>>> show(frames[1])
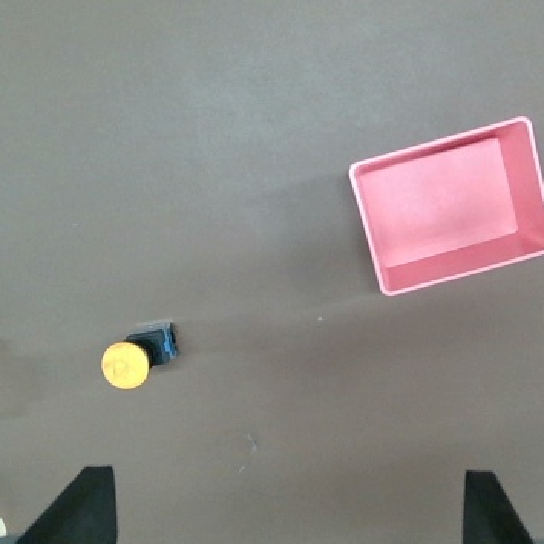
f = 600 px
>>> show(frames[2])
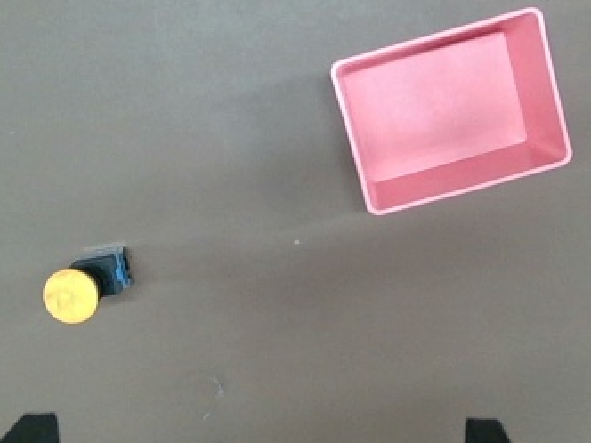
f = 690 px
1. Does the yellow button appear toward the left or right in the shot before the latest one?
Left
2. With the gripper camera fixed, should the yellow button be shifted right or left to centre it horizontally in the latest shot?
Right
